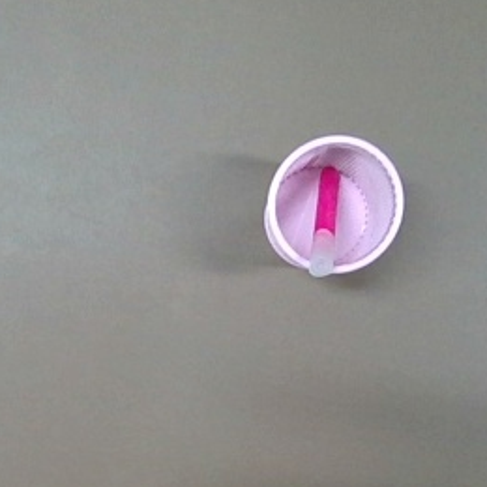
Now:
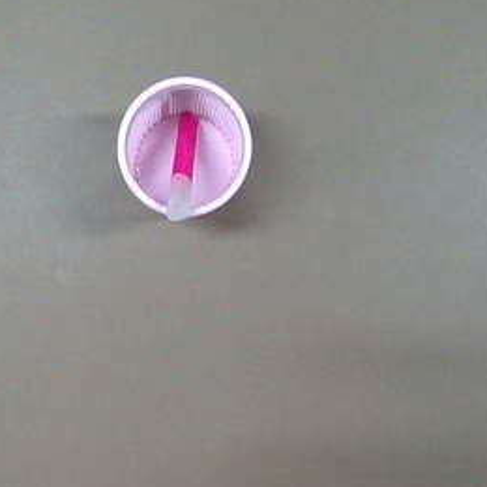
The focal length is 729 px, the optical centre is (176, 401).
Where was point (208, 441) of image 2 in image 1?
out of view
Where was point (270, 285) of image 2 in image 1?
[383, 348]
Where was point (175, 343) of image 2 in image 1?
[277, 391]
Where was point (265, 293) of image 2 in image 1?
[376, 355]
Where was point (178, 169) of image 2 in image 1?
[323, 224]
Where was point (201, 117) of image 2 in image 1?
[343, 173]
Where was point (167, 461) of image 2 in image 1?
out of view
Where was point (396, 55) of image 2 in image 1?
out of view
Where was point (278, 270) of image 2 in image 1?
[392, 334]
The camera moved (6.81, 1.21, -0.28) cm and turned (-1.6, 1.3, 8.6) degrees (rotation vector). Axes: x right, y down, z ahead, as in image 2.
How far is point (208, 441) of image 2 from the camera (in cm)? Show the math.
Same point in image 1: out of view, so can't triangulate
Depth ≈ 62.4 cm
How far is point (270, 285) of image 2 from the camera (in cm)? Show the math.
Same point in image 1: (383, 348)
Lens distortion: small
Without the rotation = (383, 348) rotated by (1.6, -1.3, -8.6) degrees = (354, 299)
Shift in x = 354 − 270 = 84 px
Pixels from centre = 354 − 176 = 178 px
Depth = (focal length × move right − pixels from centre × move ahead) / shift = (729 × 6.81 − 178 × (-0.28)) / 84 = (4964.49 − (-49.84)) / 84 = 5014.33 / 84 = 59.7 cm
